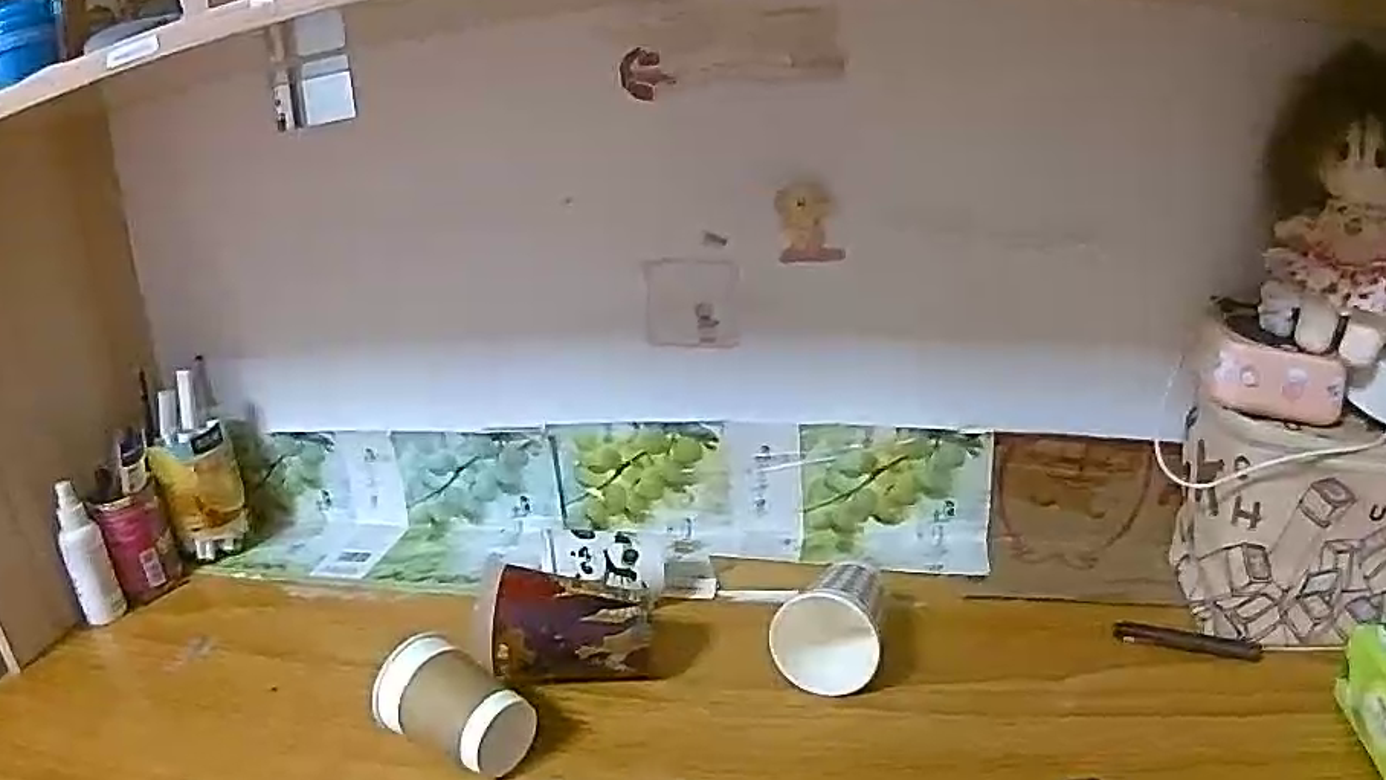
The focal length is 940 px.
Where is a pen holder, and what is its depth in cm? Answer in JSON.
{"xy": [153, 510], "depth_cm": 77.1}
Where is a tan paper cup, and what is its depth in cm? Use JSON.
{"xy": [454, 696], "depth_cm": 53.0}
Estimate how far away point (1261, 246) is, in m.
0.560
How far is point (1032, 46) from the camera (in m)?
0.548
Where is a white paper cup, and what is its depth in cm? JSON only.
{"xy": [828, 628], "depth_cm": 57.1}
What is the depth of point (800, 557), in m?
0.739
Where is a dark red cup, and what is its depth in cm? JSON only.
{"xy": [573, 628], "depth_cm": 58.7}
